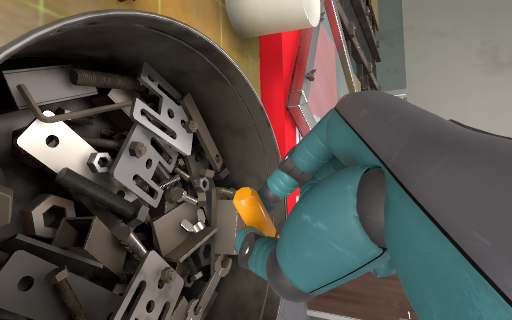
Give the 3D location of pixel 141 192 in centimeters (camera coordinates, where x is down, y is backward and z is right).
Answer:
(2.3, -21.3, -8.1)

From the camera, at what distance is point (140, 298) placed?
19.2 cm

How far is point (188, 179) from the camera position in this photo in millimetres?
266

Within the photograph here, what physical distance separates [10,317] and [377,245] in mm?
171

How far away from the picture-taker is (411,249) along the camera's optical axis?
62 mm

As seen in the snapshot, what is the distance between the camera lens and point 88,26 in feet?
0.432

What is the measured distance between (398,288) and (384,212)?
3.400 meters

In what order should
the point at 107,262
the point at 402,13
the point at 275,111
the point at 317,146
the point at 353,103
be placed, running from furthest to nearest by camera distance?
the point at 402,13 → the point at 275,111 → the point at 107,262 → the point at 317,146 → the point at 353,103

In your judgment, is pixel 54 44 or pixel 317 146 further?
pixel 54 44

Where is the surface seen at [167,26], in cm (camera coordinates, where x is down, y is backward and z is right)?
(-7.2, -16.4, -4.8)

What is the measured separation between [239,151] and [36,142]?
16.2 centimetres

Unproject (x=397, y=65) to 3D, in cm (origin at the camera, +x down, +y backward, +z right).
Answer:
(-97.0, -310.6, 145.2)

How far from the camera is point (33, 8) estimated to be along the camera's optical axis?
18.8cm

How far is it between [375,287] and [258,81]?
316.9 centimetres

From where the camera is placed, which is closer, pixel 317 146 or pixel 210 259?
pixel 317 146

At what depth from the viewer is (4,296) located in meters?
0.142

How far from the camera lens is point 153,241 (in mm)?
232

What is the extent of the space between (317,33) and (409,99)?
2.802 meters

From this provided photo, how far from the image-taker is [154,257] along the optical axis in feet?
0.678

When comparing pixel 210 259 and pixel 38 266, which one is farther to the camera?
pixel 210 259

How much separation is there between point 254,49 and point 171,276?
34.7 centimetres

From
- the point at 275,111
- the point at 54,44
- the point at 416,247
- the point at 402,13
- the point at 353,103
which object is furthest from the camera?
the point at 402,13

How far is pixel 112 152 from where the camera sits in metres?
0.214
